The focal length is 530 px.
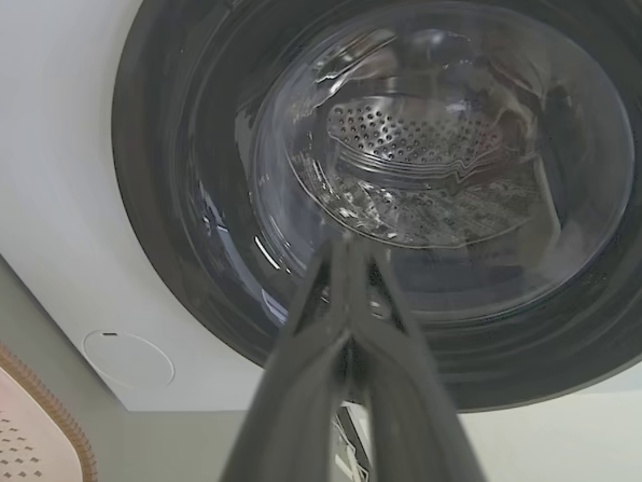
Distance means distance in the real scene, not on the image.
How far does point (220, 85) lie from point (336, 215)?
0.510 ft

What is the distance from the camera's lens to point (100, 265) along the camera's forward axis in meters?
0.498

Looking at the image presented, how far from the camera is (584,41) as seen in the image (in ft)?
1.012

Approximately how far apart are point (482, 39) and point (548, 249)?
0.644 feet

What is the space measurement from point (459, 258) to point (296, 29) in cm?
25.3

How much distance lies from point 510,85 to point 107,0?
11.18 inches

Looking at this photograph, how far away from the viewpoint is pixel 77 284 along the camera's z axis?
0.517 metres

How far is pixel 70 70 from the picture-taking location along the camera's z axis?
0.375 meters

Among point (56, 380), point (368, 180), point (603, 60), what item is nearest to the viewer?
point (603, 60)

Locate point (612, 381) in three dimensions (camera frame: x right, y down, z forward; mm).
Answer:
(293, 141, 526)

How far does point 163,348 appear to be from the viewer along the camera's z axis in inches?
22.17

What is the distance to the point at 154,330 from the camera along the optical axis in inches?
21.44

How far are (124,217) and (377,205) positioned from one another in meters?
0.217

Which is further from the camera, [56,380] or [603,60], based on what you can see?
[56,380]

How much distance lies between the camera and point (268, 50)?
33.9 centimetres

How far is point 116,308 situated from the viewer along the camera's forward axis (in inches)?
20.99

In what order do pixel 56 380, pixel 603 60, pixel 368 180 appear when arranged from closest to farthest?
pixel 603 60 → pixel 368 180 → pixel 56 380

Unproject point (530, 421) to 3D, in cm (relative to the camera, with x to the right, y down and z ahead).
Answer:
(47.6, 40.8, 121.5)

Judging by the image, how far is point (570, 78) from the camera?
33.5cm

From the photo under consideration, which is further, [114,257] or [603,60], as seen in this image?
[114,257]

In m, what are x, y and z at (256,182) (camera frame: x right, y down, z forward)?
(-0.052, -0.047, 0.417)

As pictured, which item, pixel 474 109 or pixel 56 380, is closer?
pixel 474 109

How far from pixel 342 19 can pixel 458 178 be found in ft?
0.558
